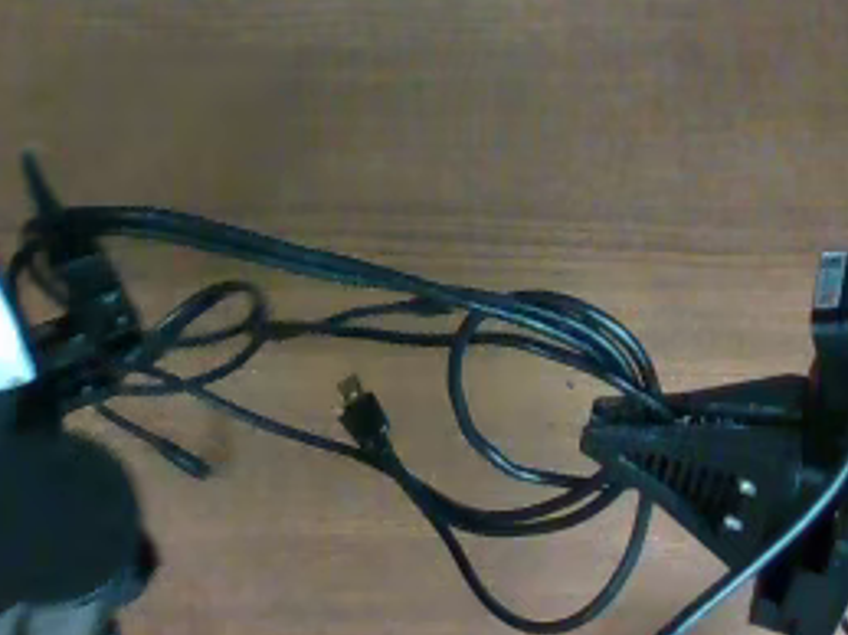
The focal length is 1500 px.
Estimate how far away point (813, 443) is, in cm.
52.9
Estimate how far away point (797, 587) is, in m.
0.535
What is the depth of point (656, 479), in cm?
57.1
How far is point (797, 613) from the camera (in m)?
0.534
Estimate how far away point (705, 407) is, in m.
0.556
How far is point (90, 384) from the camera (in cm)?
57.9
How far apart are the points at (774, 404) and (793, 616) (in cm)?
7.6
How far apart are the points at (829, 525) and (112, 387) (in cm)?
27.6
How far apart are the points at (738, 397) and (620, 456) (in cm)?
5.1
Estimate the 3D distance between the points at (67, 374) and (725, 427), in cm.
24.4
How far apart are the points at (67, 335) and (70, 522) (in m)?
0.105
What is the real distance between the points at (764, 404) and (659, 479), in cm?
5.0
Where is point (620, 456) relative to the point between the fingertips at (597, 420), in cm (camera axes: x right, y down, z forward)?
0.8, 1.4, -0.2
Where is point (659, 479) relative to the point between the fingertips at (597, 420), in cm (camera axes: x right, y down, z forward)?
2.2, 2.2, -0.7
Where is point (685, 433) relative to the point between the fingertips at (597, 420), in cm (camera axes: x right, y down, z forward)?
2.7, 0.1, -2.7
